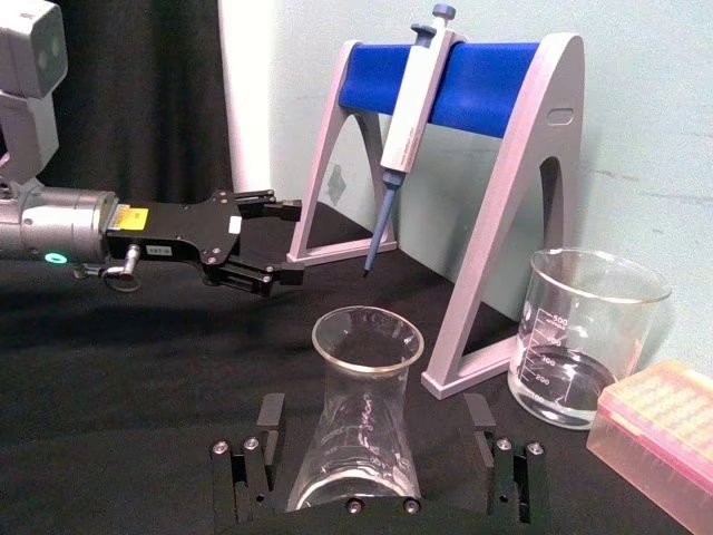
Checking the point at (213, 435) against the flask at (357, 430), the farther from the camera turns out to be the point at (213, 435).
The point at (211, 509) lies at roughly 26.3 cm from the camera.
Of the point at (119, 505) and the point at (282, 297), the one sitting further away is the point at (282, 297).
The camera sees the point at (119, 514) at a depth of 25.7 cm.
